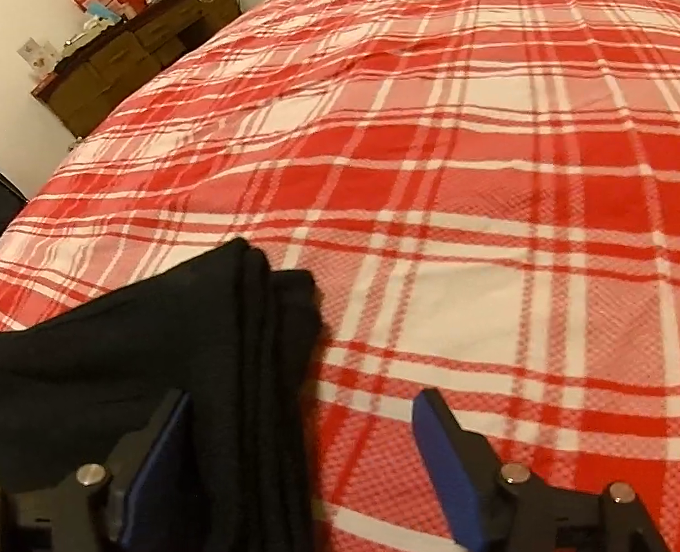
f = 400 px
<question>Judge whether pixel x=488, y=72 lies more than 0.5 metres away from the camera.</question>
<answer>no</answer>
